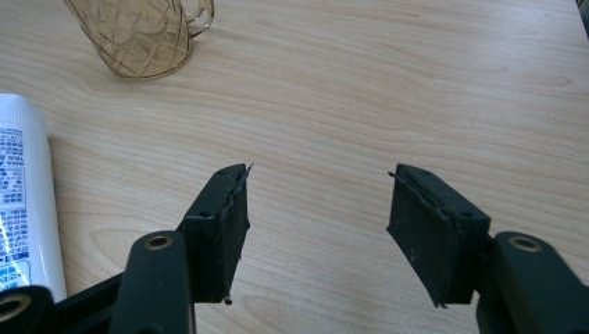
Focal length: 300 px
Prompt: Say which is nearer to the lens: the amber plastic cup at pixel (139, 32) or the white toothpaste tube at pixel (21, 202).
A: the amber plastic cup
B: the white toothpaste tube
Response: B: the white toothpaste tube

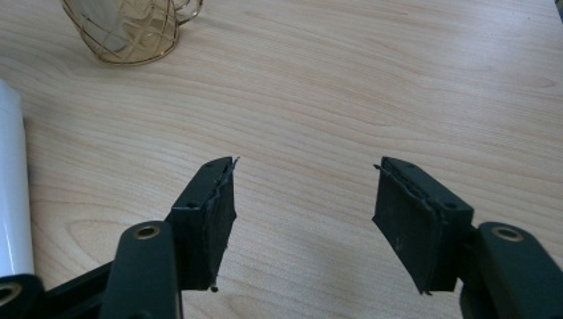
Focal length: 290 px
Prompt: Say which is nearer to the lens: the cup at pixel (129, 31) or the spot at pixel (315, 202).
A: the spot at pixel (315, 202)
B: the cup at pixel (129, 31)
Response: A: the spot at pixel (315, 202)

